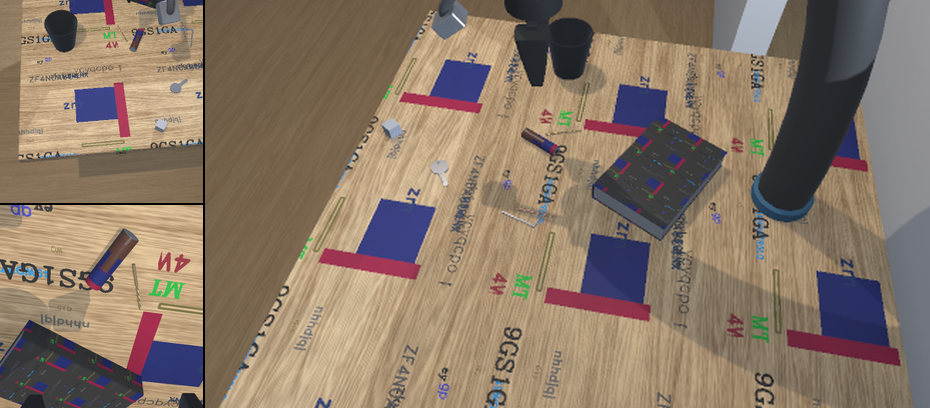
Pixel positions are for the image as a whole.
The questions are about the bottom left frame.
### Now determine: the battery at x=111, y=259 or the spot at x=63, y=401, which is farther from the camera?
Looks like the spot at x=63, y=401.

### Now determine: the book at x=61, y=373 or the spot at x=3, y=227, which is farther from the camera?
Looks like the book at x=61, y=373.

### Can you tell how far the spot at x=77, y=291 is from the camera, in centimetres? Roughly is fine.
It's about 27 centimetres away.

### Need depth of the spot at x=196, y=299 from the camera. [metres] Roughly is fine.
About 0.27 metres.

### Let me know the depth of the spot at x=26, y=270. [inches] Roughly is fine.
10 inches or so.

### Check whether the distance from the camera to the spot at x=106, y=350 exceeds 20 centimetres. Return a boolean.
True

